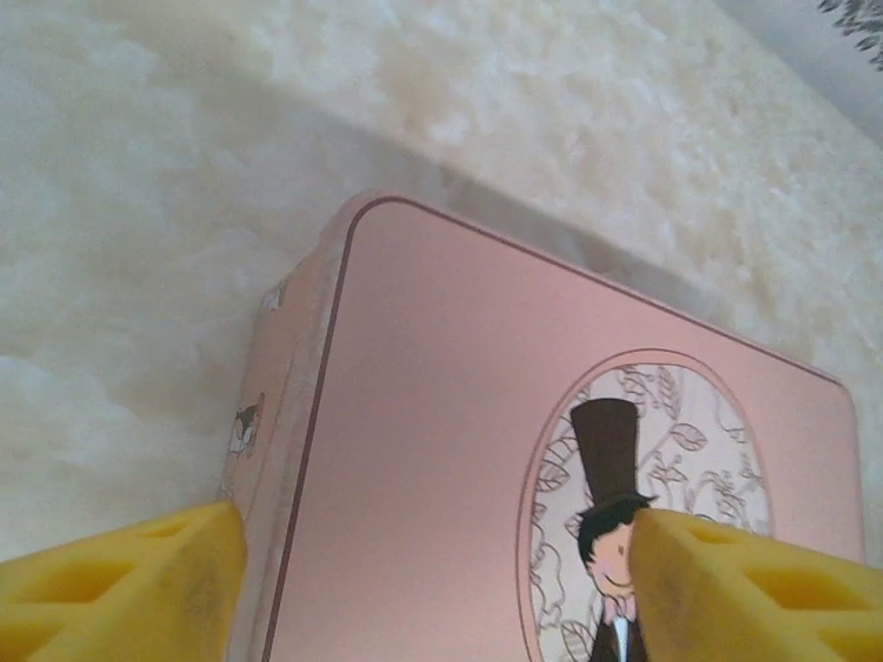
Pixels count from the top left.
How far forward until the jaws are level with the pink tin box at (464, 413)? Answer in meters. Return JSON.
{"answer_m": 0.043}

